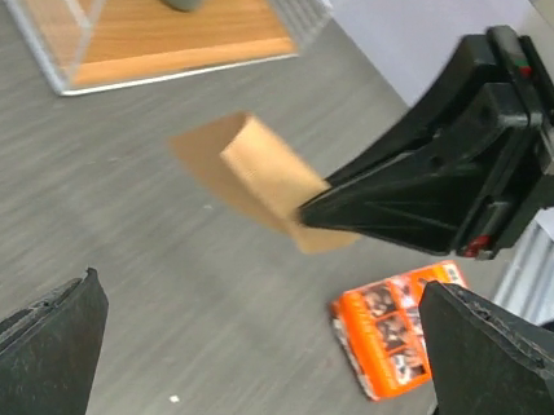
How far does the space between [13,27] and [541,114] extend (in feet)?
1.455

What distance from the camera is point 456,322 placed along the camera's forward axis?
0.393 feet

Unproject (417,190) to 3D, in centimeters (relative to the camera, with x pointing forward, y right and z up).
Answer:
(26.5, 6.6, 0.8)

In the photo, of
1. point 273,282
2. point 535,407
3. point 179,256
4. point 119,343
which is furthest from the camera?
point 273,282

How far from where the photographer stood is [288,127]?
2.019ft

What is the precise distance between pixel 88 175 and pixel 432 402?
15.27 inches

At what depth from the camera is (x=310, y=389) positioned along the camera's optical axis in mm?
477

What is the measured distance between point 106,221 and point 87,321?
1.085 feet

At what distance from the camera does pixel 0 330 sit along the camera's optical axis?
0.101 metres

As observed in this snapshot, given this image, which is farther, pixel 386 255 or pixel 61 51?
pixel 386 255

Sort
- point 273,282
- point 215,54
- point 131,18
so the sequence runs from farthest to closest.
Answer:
point 215,54 > point 131,18 > point 273,282

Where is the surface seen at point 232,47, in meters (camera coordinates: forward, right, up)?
(0.609, -0.049, 0.173)

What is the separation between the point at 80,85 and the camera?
0.485 meters

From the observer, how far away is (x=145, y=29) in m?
0.552

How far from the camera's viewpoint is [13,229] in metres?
0.408

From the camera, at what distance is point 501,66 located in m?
0.236

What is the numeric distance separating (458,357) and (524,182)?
15.2cm

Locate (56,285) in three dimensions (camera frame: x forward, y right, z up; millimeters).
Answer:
(406, -161, -57)

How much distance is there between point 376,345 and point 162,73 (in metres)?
0.329

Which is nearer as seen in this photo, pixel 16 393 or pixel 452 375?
pixel 16 393

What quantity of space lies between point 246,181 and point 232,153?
0.020 m

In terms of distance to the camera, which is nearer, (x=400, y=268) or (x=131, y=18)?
(x=131, y=18)

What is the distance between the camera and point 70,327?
0.395ft
